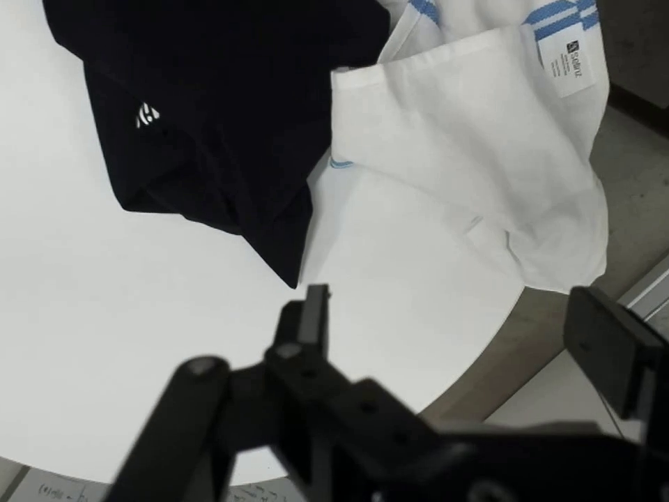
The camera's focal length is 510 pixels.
depth reading for pixel [142, 353]: 59.0 cm
depth reading for pixel [465, 94]: 41.8 cm
depth reading for pixel [125, 225]: 51.5 cm
depth reading for the towel at pixel [463, 125]: 43.0 cm
depth reading for pixel [319, 369]: 11.4 cm
depth reading for pixel [268, 299]: 54.0 cm
pixel [524, 199] depth: 44.8 cm
pixel [479, 313] depth: 52.4 cm
